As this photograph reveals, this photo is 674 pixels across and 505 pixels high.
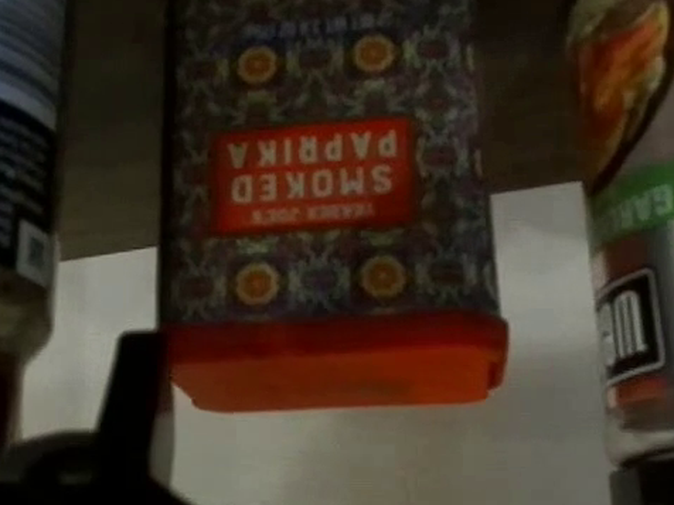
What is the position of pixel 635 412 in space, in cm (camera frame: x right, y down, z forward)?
(5.1, 2.8, 18.3)

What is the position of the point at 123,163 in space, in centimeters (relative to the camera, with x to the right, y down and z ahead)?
(-6.0, -2.5, 28.9)

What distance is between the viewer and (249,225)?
190 millimetres

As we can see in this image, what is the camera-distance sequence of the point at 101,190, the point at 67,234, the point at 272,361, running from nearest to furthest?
the point at 272,361 → the point at 101,190 → the point at 67,234

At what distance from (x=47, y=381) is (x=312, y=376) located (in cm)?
27.7

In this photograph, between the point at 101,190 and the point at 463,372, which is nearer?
the point at 463,372

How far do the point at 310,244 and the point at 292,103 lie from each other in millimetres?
29

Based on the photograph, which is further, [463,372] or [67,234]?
[67,234]

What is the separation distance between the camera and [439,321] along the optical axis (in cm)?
18.2

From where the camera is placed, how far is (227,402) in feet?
0.655

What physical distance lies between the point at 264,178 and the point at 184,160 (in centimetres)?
1.6

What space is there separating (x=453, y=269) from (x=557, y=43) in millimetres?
83

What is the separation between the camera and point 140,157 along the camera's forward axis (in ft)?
0.947

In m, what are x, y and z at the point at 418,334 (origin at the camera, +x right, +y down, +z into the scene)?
(0.014, 0.014, 0.181)

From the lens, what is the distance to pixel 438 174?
0.626ft

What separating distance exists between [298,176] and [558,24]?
80mm

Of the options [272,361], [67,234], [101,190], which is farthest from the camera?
[67,234]

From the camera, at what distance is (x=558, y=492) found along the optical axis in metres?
0.369

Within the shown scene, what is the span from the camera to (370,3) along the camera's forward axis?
0.204m

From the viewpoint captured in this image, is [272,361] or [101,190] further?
[101,190]

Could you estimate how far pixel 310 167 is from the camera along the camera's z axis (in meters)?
0.193

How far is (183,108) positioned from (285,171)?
0.025m

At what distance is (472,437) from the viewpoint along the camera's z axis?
15.08 inches
